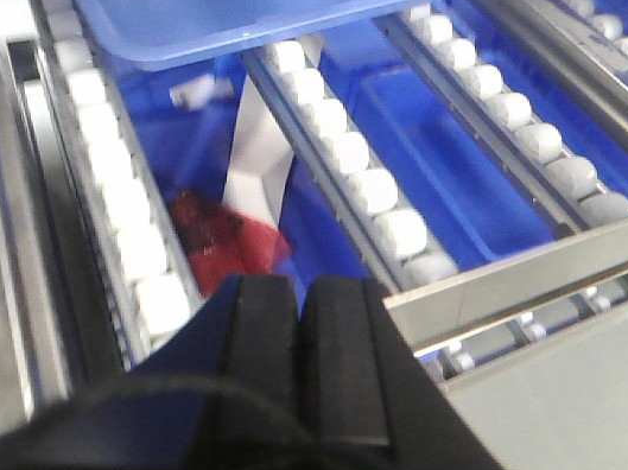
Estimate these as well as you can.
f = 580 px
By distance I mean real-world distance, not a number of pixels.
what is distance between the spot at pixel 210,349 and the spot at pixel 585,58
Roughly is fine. 50cm
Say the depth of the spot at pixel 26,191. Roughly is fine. 36cm
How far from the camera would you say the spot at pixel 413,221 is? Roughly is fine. 38cm
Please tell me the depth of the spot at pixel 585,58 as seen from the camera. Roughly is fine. 49cm
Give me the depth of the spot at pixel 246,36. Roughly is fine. 42cm
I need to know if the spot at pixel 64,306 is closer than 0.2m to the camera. Nope
